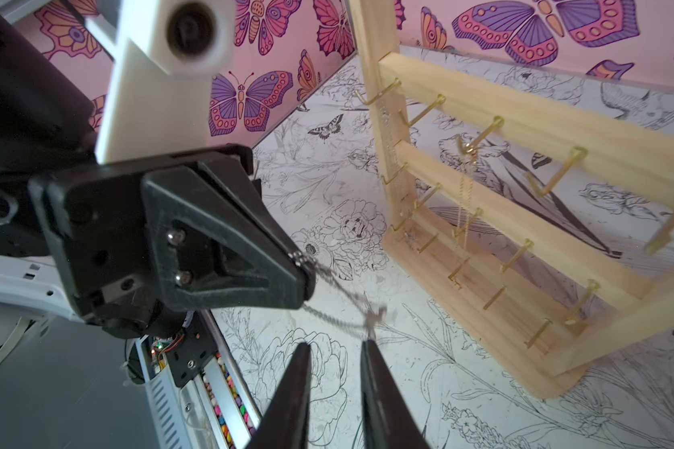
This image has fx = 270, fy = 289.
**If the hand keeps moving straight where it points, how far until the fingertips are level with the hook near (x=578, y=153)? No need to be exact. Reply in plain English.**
The remaining forward travel before the fingers are even with the hook near (x=578, y=153) is 7 centimeters.

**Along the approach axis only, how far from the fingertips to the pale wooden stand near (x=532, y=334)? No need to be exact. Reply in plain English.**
The forward distance from the fingertips along the gripper's axis to the pale wooden stand near (x=532, y=334) is 14 centimeters.

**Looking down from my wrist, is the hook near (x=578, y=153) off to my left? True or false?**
false

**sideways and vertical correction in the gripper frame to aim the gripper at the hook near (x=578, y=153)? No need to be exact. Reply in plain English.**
In the gripper frame, pointing the fingers straight at the hook near (x=578, y=153) calls for a shift of 12 centimeters right and 5 centimeters up.

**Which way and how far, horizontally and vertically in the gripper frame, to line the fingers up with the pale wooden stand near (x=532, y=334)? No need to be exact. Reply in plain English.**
In the gripper frame, pointing the fingers straight at the pale wooden stand near (x=532, y=334) calls for a shift of 21 centimeters right and 16 centimeters down.

